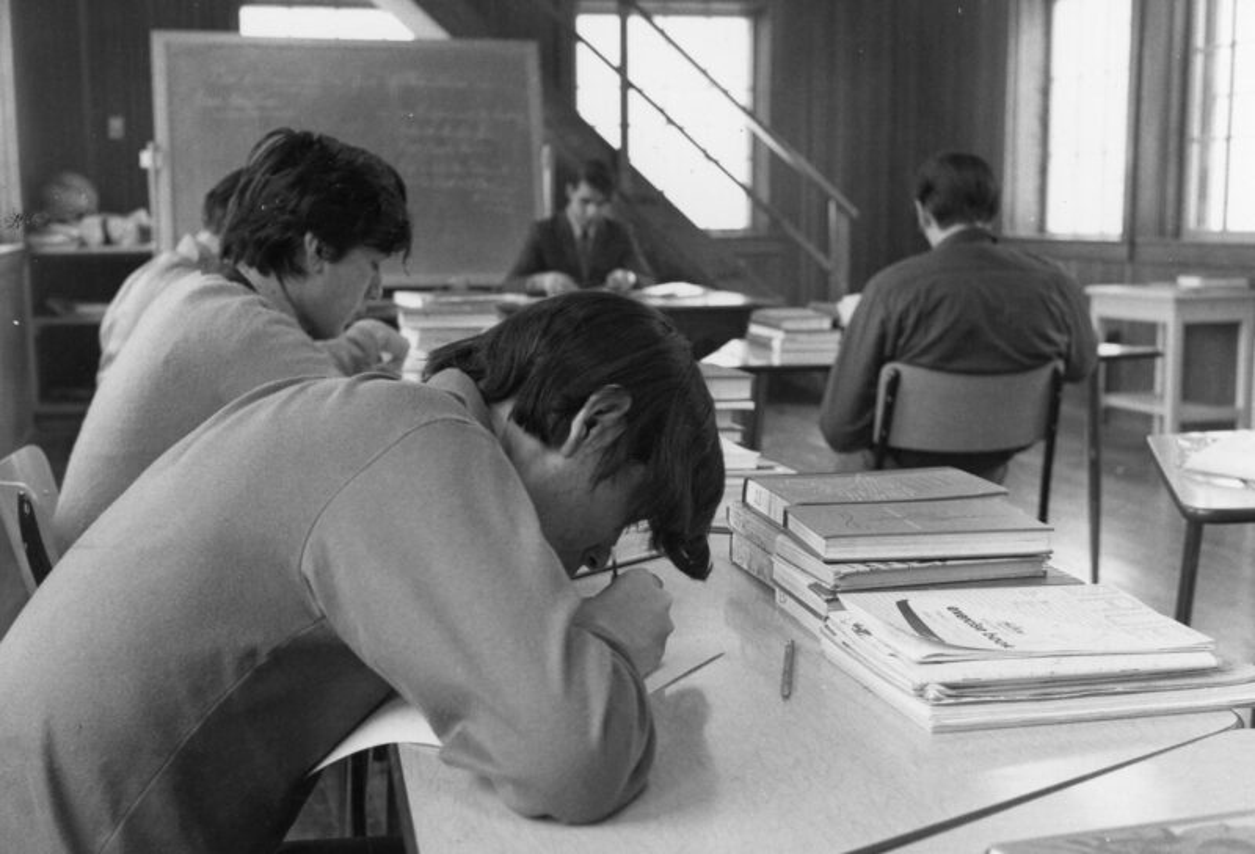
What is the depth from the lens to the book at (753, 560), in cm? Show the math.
Edges: (729, 534), (771, 586)
Physical span across the line of sight ≈ 7.0 cm
Span in the image = √((771 − 729)² + (586 − 534)²) = 67 px
Focal length ≈ 1390 px
Depth = focal length × physical span / span in the image = 1390 × 7.0 / 67 = 145.2 cm
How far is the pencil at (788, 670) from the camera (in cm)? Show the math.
Edges: (791, 639), (785, 701)
Physical span across the line of sight ≈ 5.0 cm
Span in the image = √((791 − 785)² + (701 − 639)²) = 62 px
Depth = focal length × physical span / span in the image = 1390 × 5.0 / 62 = 112.1 cm
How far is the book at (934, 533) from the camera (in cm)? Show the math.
Edges: (790, 535), (1047, 524)
Physical span across the line of sight ≈ 24.4 cm
Span in the image = √((1047 − 790)² + (535 − 524)²) = 257 px
Depth = focal length × physical span / span in the image = 1390 × 24.4 / 257 = 132.0 cm
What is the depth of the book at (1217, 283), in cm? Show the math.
Edges: (1175, 282), (1250, 282)
Physical span across the line of sight ≈ 31.0 cm
Span in the image = 1250 − 1175 = 75 px
Depth = focal length × physical span / span in the image = 1390 × 31.0 / 75 = 574.5 cm
